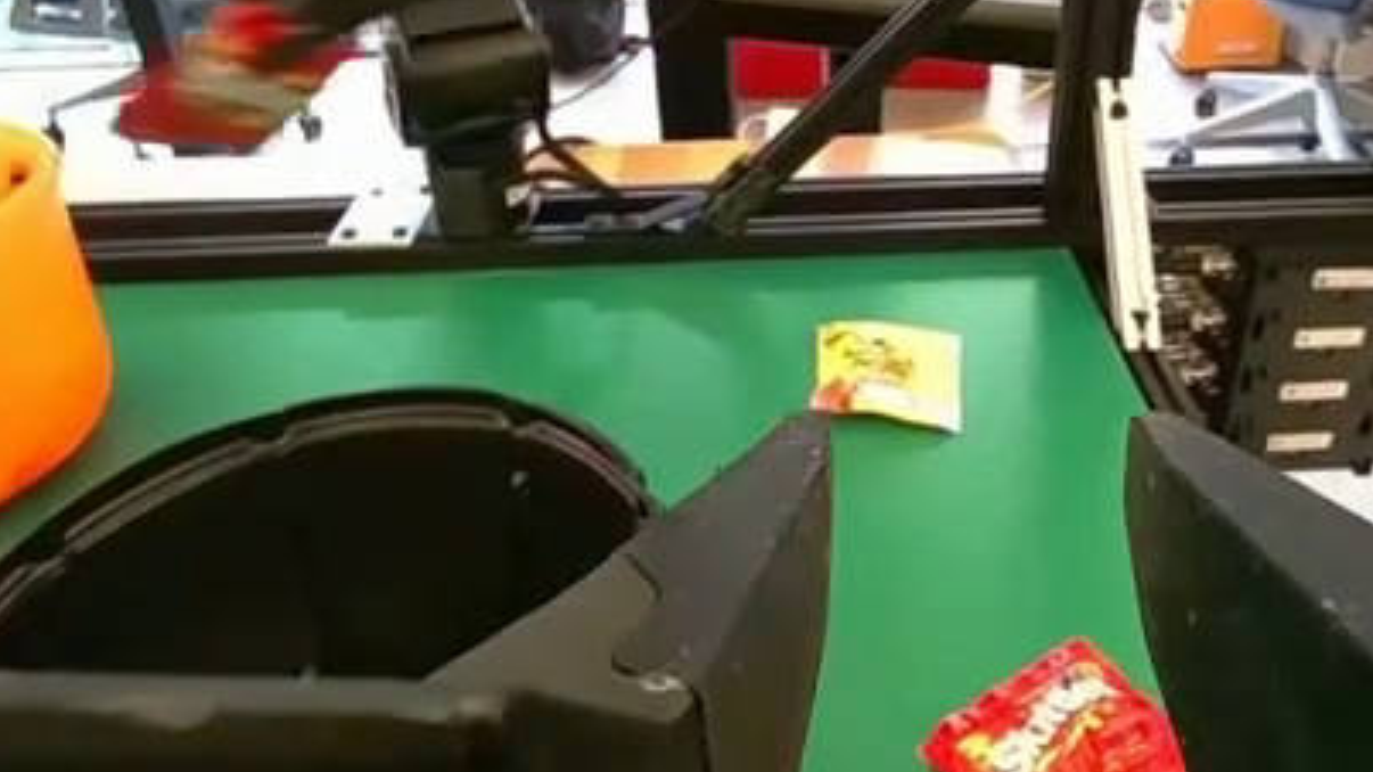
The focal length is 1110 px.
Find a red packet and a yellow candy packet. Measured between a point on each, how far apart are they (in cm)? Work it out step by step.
Red packet: pixel (1053, 749), depth ≈ 36.6 cm
Yellow candy packet: pixel (886, 367), depth ≈ 55.3 cm
Gap in the image plane ≈ 12.2 cm
Depth gap = 55.3 - 36.6 = 18.7 cm
Distance = sqrt(gap in the image plane^2 + depth gap^2) = sqrt(12.2^2 + 18.7^2) = 22.3 cm
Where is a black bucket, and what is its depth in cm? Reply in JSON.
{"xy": [356, 527], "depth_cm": 34.1}
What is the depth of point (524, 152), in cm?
65.4
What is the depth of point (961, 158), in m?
0.77
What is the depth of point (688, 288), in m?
0.63
